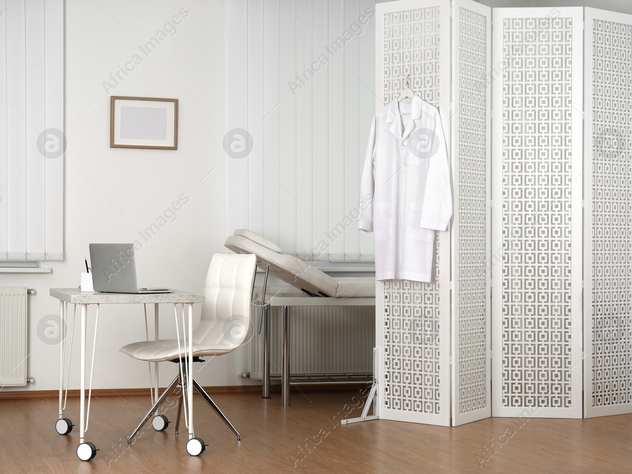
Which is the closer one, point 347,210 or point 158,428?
point 158,428

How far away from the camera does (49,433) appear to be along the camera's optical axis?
3691 millimetres

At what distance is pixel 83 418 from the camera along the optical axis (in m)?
3.14

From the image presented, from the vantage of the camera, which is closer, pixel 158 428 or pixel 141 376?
pixel 158 428

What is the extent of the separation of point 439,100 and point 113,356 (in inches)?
114

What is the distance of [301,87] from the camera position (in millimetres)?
5164

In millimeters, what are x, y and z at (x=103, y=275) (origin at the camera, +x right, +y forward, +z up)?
(-1021, 3257, -185)

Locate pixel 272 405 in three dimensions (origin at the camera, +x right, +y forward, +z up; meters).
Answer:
(-0.29, 4.51, -1.13)

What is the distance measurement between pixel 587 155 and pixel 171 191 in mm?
2870

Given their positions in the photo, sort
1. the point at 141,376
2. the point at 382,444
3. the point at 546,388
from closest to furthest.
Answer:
the point at 382,444 < the point at 546,388 < the point at 141,376

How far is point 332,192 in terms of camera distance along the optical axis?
5221mm

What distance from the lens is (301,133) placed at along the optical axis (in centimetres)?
517

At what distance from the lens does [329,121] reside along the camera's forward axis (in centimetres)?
522

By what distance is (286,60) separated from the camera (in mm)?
5132

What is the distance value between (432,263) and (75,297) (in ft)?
6.25

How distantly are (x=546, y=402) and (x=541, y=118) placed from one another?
5.57ft

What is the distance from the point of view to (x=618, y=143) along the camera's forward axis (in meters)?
4.14

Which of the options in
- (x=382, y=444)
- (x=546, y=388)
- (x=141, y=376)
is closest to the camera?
(x=382, y=444)

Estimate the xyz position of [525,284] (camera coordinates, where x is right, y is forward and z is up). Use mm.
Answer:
(1252, 3992, -286)

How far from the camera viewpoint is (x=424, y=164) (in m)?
3.84

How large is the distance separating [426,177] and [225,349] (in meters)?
1.46

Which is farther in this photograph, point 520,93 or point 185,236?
point 185,236

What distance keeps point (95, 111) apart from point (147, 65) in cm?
50
